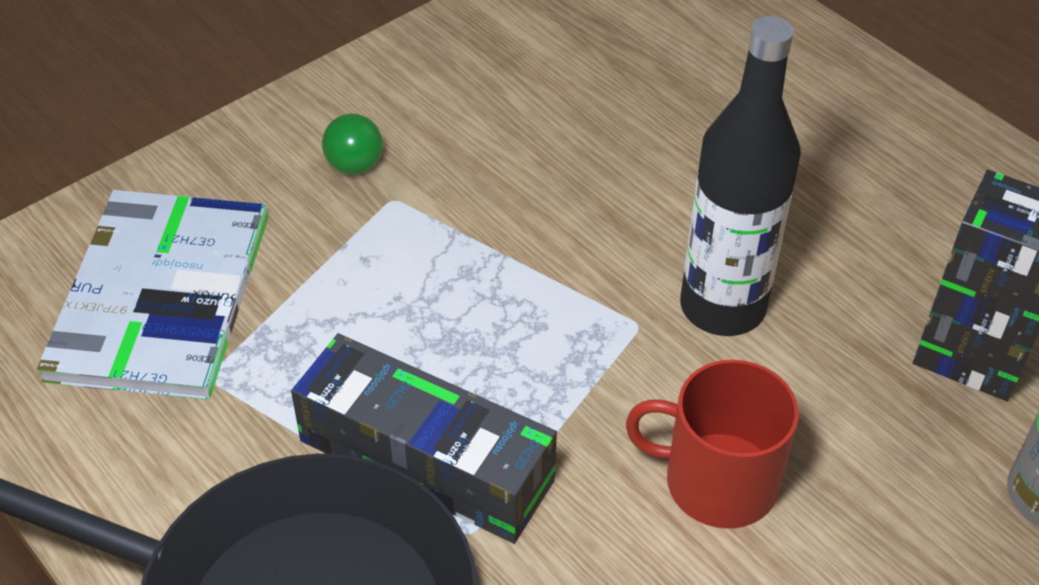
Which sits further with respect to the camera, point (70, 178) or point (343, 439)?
point (70, 178)

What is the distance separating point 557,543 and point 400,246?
0.33m

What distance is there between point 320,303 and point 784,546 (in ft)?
1.46

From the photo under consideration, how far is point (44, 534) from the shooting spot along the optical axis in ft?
3.59

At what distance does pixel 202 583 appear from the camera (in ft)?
3.49

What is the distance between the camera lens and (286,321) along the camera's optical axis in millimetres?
1233

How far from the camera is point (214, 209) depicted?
1.30 m

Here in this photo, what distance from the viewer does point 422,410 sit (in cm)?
108.8

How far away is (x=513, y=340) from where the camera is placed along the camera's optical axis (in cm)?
122.2

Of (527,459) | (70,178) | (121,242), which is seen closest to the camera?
(527,459)

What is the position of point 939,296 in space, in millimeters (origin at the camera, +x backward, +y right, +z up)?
(-1140, 334, -3)

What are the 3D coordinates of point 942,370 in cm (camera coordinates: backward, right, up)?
(-119.6, 35.3, -6.5)

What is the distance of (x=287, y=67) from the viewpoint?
2.52 m

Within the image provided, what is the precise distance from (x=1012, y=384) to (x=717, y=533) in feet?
0.92

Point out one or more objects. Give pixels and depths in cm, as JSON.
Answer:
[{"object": "book", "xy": [156, 295], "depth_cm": 122.9}]

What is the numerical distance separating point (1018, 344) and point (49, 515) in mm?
750

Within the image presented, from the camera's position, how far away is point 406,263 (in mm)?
1278
